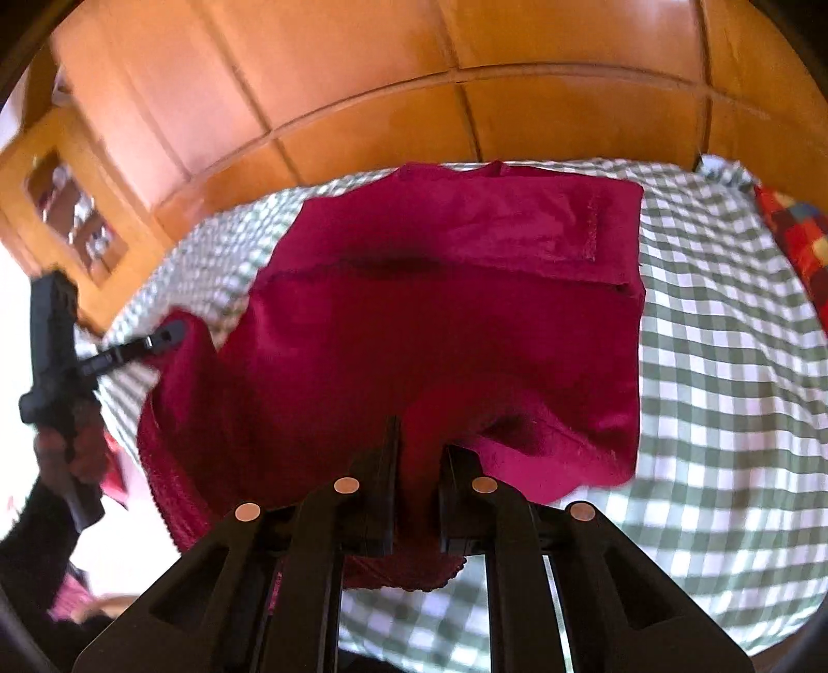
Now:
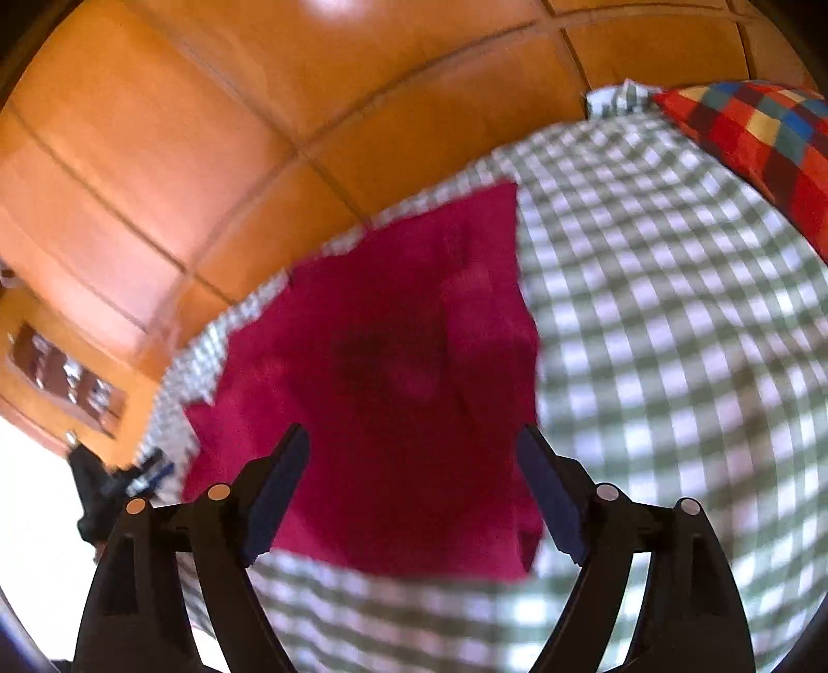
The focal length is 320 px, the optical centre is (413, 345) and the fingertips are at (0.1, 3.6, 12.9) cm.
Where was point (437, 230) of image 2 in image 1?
[578, 188]
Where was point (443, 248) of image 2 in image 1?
[583, 205]
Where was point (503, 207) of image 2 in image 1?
[630, 202]
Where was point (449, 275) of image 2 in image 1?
[584, 229]
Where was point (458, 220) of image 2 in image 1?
[598, 190]
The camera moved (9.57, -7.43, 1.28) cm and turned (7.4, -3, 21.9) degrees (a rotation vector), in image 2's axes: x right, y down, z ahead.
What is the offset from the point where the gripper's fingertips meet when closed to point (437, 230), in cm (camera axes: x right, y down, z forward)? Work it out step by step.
In image 1: (578, 188)
Lens distortion: too large to triangulate
Depth by eye ≈ 28.1 cm
Right of the camera ≈ 2.2 cm
Down from the camera ≈ -10.6 cm
From the fingertips = (right, down, depth) - fingertips = (2.2, -10.6, 28.1) - (0.1, 3.6, 12.9) = (2.1, -14.2, 15.2) cm
If I closed now, would that point be between the fingertips? no
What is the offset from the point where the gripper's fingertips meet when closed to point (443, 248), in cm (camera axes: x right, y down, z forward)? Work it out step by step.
In image 1: (583, 205)
Lens distortion: too large to triangulate
Depth by eye ≈ 26.7 cm
Right of the camera ≈ 2.5 cm
Down from the camera ≈ -8.4 cm
From the fingertips = (right, down, depth) - fingertips = (2.5, -8.4, 26.7) - (0.1, 3.6, 12.9) = (2.4, -12.0, 13.8) cm
If I closed now, would that point be between the fingertips? no
